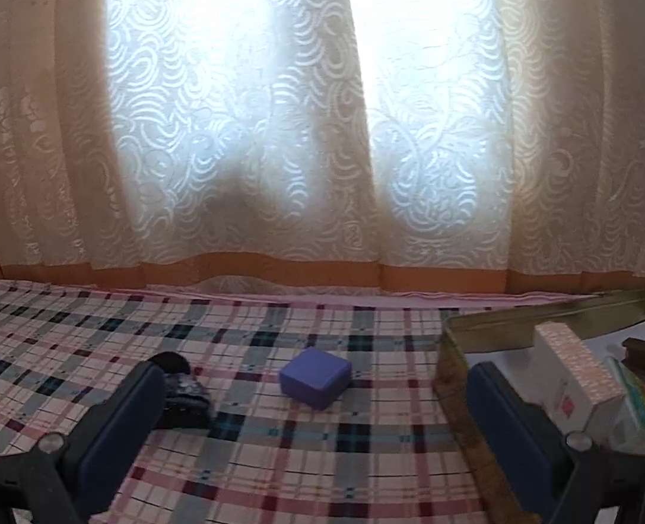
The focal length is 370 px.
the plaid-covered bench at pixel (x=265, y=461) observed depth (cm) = 19.1
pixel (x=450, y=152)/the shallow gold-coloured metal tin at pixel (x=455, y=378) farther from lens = pixel (x=450, y=152)
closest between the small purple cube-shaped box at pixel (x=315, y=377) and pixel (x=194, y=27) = small purple cube-shaped box at pixel (x=315, y=377)
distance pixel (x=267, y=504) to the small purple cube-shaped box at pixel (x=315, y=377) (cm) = 9.5
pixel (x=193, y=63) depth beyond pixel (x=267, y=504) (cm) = 16.6
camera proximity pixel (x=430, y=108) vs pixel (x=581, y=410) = pixel (x=581, y=410)
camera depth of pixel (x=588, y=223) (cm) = 33.0
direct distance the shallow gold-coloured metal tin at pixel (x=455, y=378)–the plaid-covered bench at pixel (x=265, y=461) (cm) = 12.6
